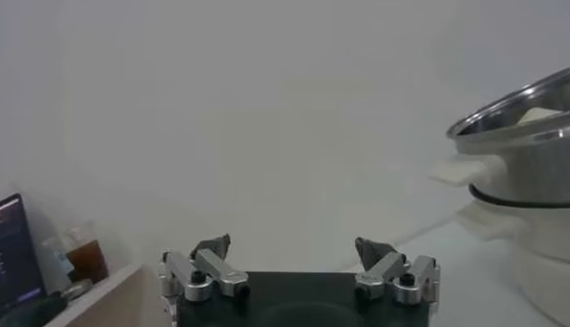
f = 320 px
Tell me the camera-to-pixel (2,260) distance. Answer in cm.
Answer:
67.3 centimetres
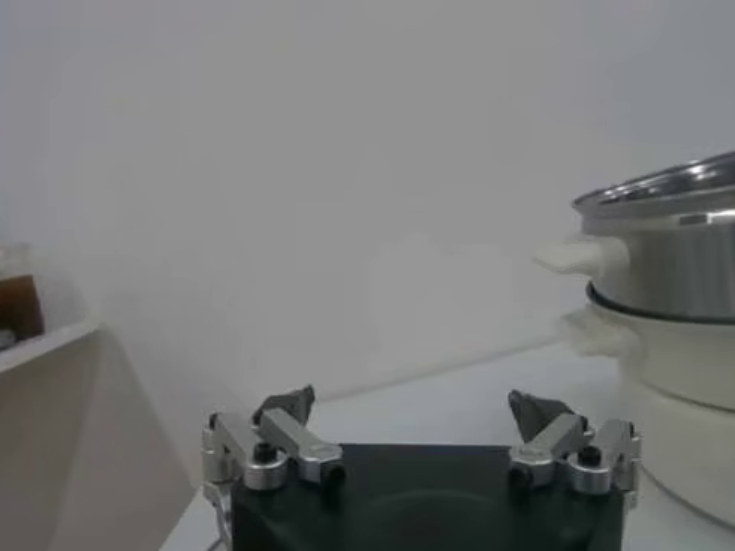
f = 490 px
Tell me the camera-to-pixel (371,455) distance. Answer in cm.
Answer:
16.4 centimetres
